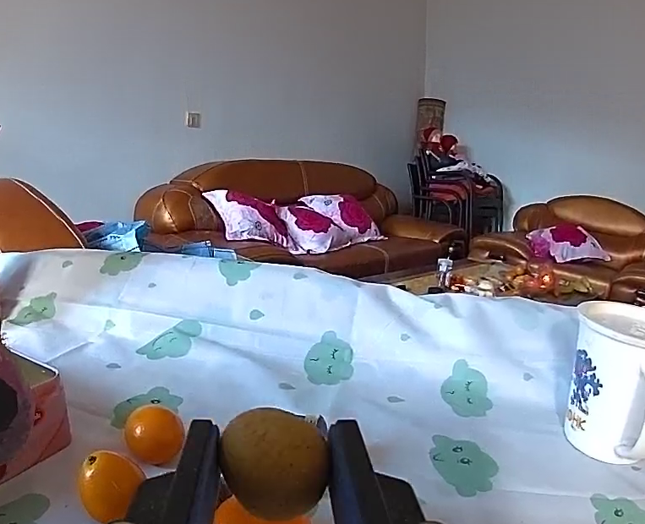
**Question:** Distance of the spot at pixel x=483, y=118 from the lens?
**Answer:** Roughly 4.3 m

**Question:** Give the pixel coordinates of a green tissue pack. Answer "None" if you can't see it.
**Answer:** None

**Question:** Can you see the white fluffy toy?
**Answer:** Nope

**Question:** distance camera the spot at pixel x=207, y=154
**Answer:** Roughly 3.1 m

